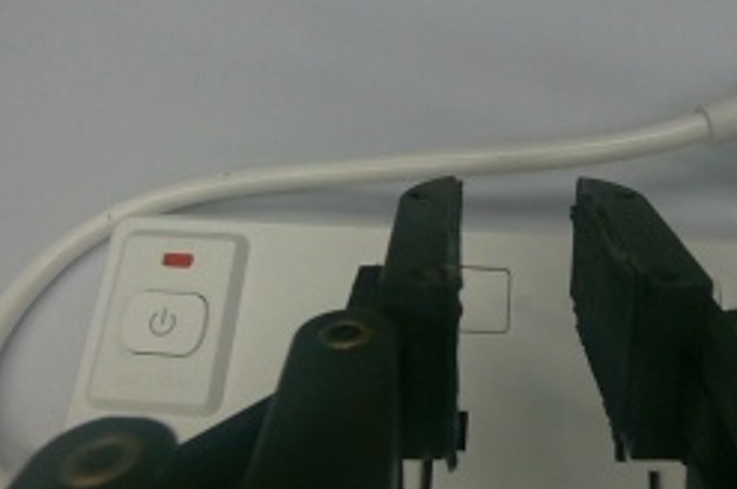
If the image were cropped to keep only x >= width / 2, would the switch at (165, 317) be cut out?
A: yes B: no
Answer:
A
Would cropping away the right half of this picture keep the switch at (165, 317) in view?
A: yes B: no
Answer:
A
